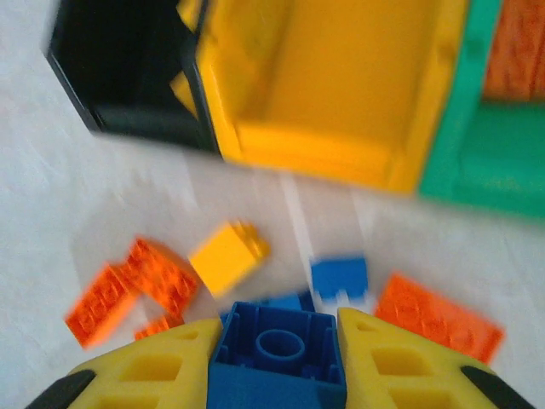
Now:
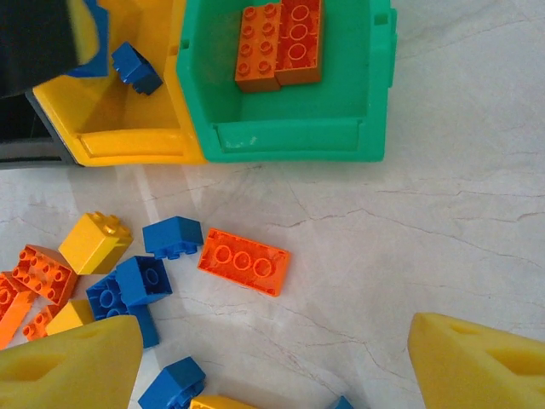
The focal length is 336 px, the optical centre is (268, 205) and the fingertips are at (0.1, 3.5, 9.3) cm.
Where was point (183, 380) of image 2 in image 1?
out of view
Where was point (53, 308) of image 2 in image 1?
[169, 320]
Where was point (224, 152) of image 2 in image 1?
[453, 189]
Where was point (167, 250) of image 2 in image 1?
[336, 290]
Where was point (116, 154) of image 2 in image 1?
[281, 156]
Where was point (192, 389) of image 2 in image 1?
out of view
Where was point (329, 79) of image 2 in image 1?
out of view
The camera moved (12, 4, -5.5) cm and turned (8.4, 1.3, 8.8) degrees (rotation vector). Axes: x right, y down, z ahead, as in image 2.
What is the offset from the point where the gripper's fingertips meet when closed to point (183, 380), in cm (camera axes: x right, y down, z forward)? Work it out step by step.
Same point in image 1: out of view, so can't triangulate
Depth by eye ≈ 22.2 cm
Right of the camera ≈ -5.7 cm
Down from the camera ≈ 11.7 cm
From the fingertips = (right, down, depth) - fingertips = (-5.7, 11.7, 22.2) - (0.1, 3.5, 9.3) = (-5.8, 8.2, 12.9) cm
Would the fingertips close on that exact spot? no
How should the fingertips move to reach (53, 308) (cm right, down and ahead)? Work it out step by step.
Same point in image 1: (169, 320)
Lens distortion: small
Without the rotation = (169, 320) rotated by (-8.4, -1.3, -8.8) degrees = (178, 395)
Disparity in x = 178 - 53 = 125 px
Pixels from centre = 178 - 268 = -90 px
Depth = (focal length × move right - pixels from centre × move ahead) / disparity = (336 × 12 - (-90) × (-5.5)) / 125 = (4032 - 495) / 125 = 3537 / 125 = 28.3 cm
Right of the camera ≈ -18.4 cm
Down from the camera ≈ 8.8 cm
From the fingertips = (right, down, depth) - fingertips = (-18.4, 8.8, 28.3) - (0.1, 3.5, 9.3) = (-18.5, 5.3, 19.0) cm
Would the fingertips close on that exact spot? no
